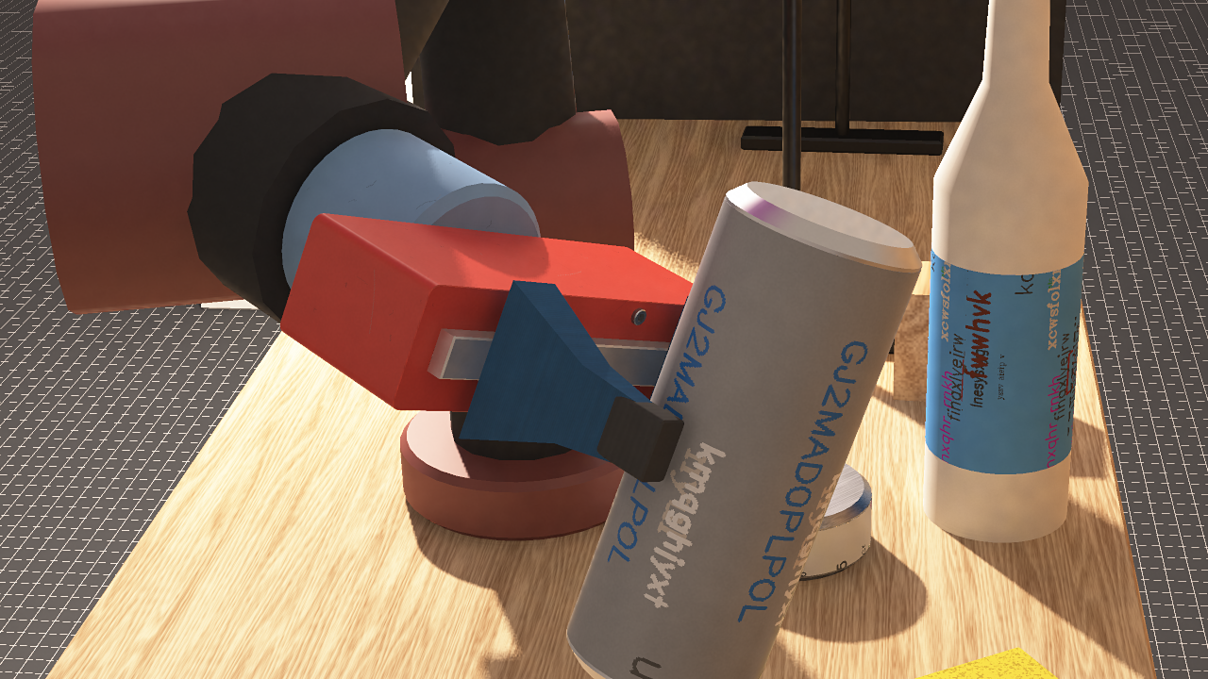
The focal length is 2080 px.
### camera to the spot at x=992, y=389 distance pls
Approximately 1045mm.

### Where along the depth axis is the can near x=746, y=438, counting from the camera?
That's 515mm.

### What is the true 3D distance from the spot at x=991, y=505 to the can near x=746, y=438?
My estimate is 583mm.

